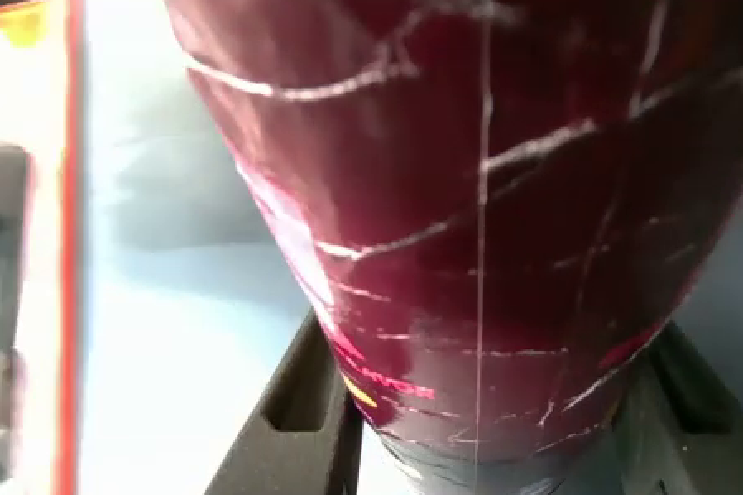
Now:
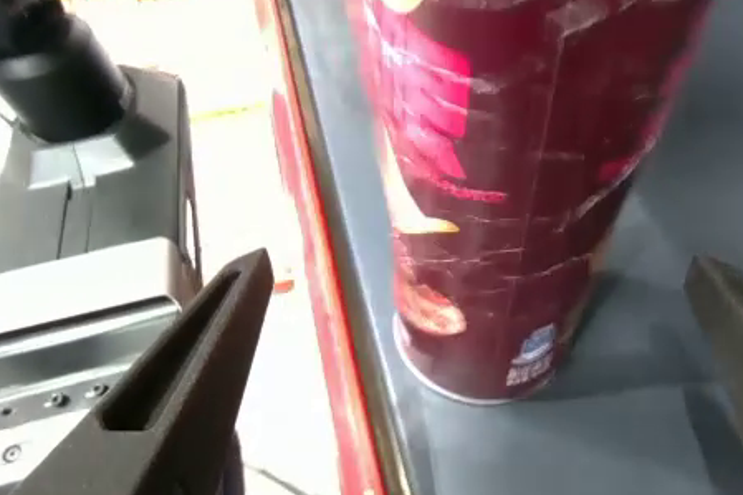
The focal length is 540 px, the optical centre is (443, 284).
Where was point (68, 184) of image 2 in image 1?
out of view
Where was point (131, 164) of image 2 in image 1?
out of view
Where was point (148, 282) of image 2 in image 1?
out of view
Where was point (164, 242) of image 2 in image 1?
out of view
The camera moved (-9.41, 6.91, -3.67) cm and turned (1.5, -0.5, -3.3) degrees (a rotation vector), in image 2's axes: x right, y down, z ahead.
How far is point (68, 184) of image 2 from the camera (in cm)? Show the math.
In image 1: out of view, so can't triangulate
Depth by eye ~ 41.7 cm
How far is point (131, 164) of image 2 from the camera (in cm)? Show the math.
In image 1: out of view, so can't triangulate
Depth by eye ~ 42.5 cm
